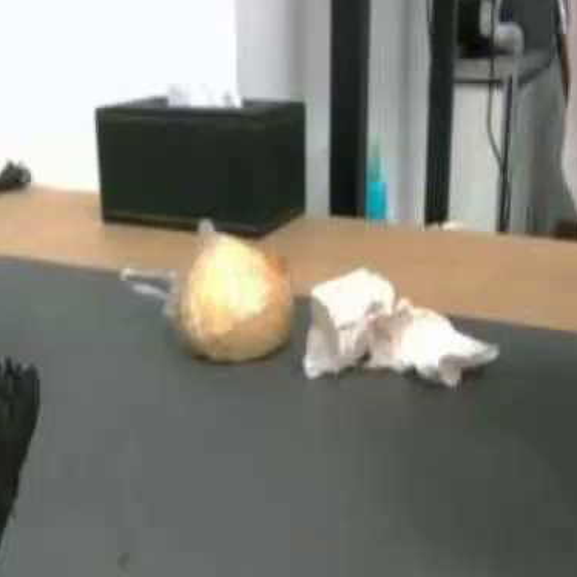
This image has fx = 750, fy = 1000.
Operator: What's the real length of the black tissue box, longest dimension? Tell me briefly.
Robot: Maybe 22.7 centimeters.
